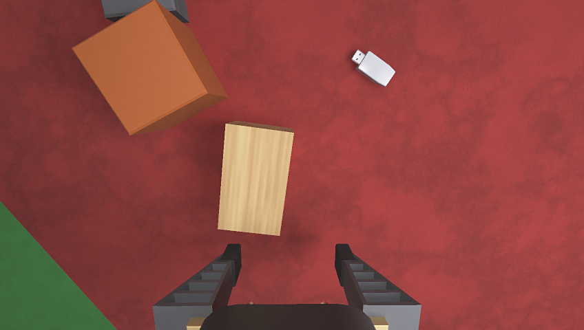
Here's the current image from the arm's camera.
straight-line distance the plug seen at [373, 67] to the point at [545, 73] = 13 cm
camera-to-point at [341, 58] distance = 18 cm
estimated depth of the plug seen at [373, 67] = 17 cm
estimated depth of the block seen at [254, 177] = 16 cm
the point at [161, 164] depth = 19 cm
